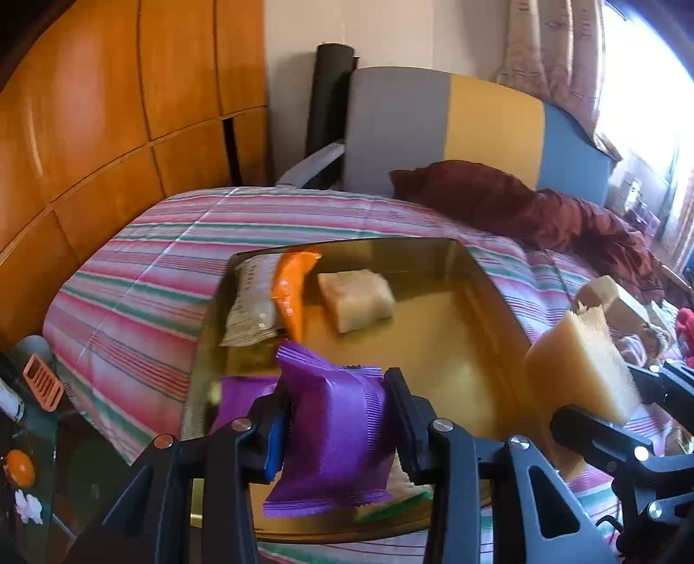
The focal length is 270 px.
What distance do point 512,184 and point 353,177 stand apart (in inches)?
28.08

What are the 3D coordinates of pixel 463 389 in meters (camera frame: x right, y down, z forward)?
(0.114, 0.080, 0.220)

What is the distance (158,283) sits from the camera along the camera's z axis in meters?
0.33

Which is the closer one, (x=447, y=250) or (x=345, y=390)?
(x=345, y=390)

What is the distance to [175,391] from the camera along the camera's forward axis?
21.6cm

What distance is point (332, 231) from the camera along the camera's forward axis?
40.5 cm

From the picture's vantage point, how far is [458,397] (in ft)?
0.71

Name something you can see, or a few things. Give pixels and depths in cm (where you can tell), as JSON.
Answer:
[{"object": "shiny gold tray", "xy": [478, 277], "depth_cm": 26.6}, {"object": "sponge", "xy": [586, 369]}, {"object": "orange packet", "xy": [292, 286], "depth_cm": 24.7}, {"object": "purple snack packet", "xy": [332, 438], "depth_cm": 7.8}, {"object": "grey packet", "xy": [253, 304], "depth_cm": 22.6}, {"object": "pale wrapped block", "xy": [355, 298], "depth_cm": 25.3}]

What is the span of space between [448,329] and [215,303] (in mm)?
239

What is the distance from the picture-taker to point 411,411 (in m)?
0.09

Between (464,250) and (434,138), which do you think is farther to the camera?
(434,138)

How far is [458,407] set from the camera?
8.22 inches

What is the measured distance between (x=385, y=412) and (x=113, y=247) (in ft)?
2.09

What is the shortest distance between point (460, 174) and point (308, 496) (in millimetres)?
534

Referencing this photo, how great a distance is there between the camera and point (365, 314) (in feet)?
0.86

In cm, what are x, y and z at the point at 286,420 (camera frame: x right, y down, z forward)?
(-2.0, 4.2, 8.9)

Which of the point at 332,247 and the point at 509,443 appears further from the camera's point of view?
the point at 332,247

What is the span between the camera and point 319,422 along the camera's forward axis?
8.1cm
